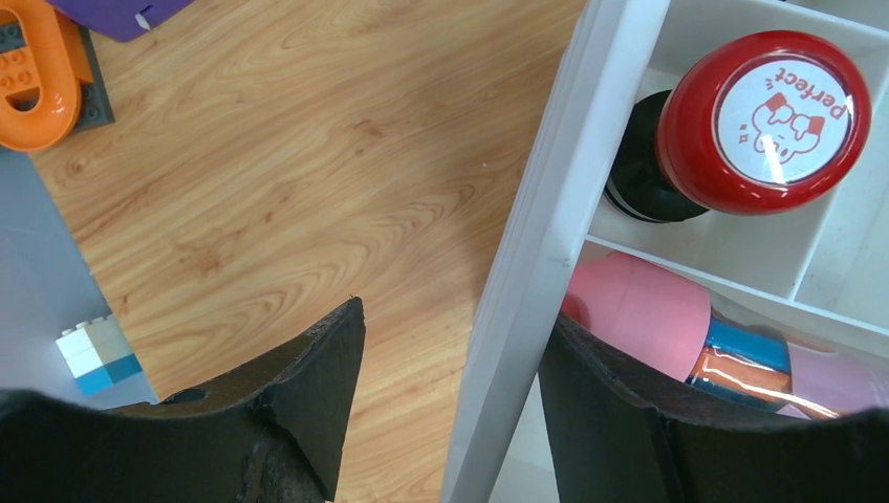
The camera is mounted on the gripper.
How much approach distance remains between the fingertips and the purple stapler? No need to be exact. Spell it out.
Twenty-nine centimetres.
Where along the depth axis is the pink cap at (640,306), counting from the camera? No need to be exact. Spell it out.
Thirteen centimetres.
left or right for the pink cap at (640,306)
Right.
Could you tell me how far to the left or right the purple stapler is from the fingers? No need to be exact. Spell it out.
Left twenty-six centimetres.
